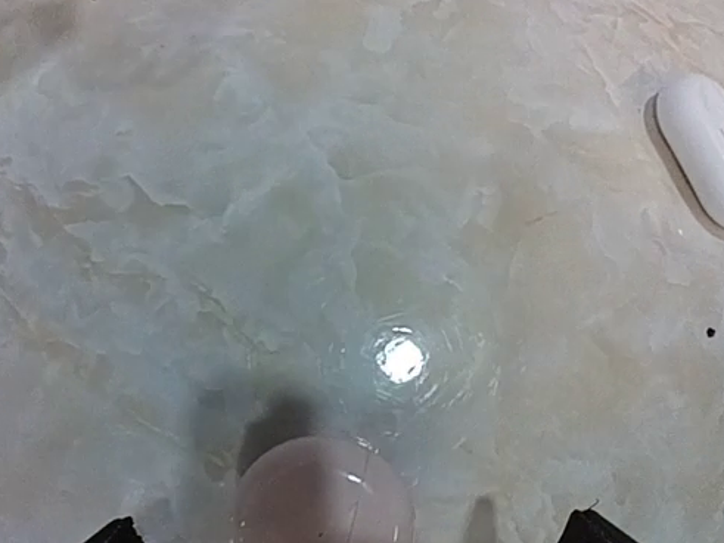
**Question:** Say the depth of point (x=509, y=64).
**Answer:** 7.0 inches.

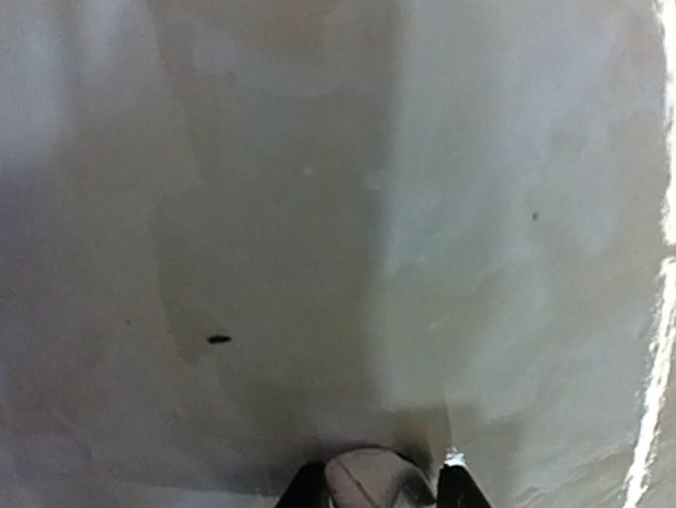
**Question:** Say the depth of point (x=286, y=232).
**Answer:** 2.8 inches.

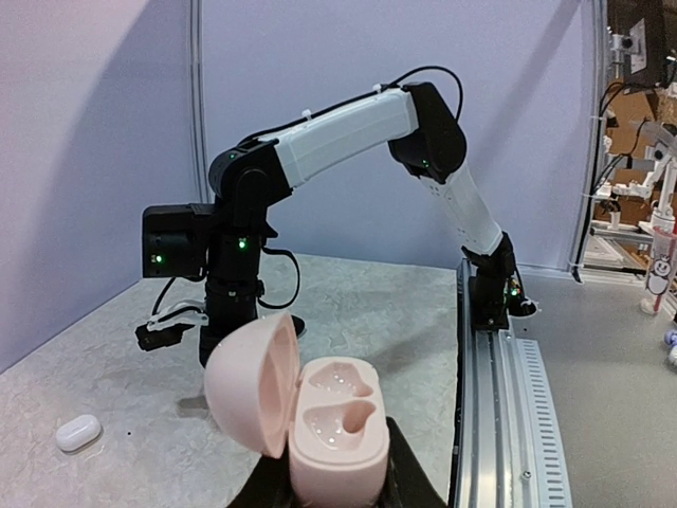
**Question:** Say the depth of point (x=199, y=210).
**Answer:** 13.1 inches.

